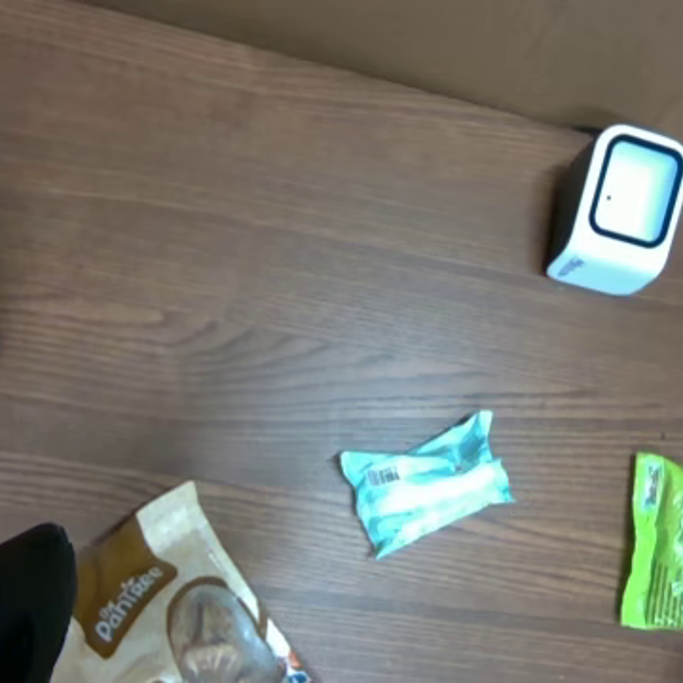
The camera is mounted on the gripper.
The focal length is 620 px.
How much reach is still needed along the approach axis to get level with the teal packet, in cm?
32.0 centimeters
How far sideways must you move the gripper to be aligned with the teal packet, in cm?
Right by 2.3 centimeters
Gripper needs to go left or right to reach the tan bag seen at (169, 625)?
Left
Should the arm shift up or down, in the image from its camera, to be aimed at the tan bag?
Down
